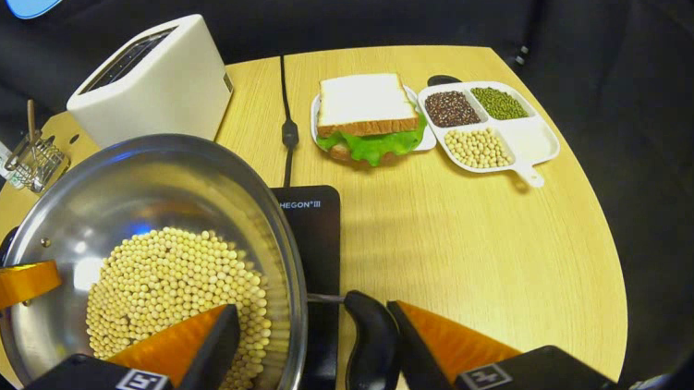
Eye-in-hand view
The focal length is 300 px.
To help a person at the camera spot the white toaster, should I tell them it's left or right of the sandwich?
left
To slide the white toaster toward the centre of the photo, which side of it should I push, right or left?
left
